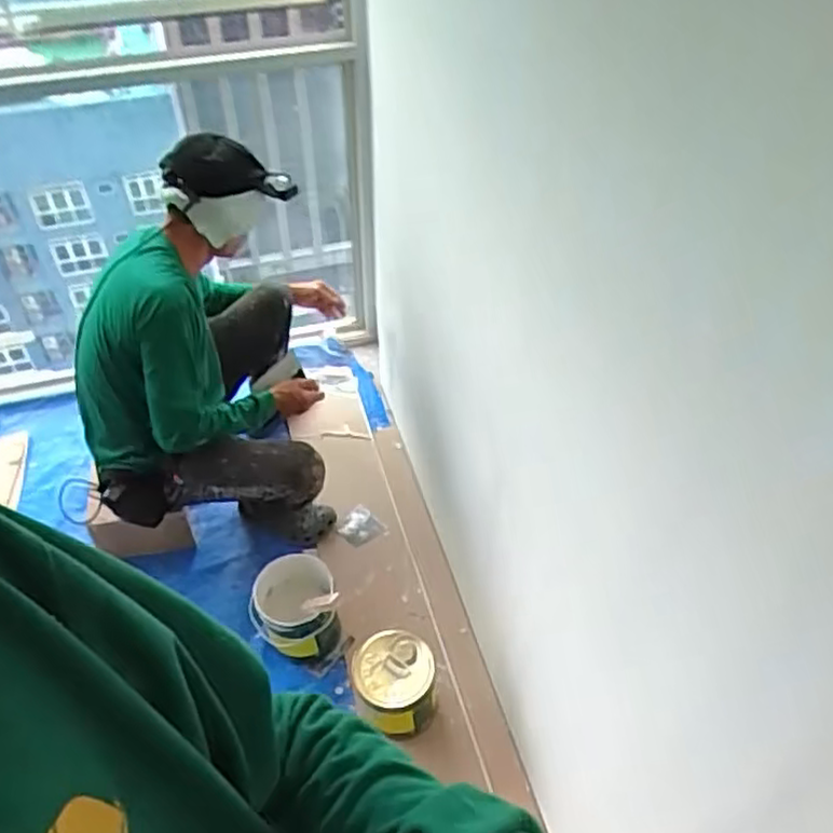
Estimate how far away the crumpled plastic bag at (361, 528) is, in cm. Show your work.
Opposite edges: (346, 541), (374, 514)
True size ≈ 9.5 cm
Size in pixels = √((374 − 346)² + (541 − 514)²) = 39 px
Focal length ≈ 750 px
Depth = focal length × true size ÷ size in pixels = 750 × 9.5 ÷ 39 = 182.7 cm
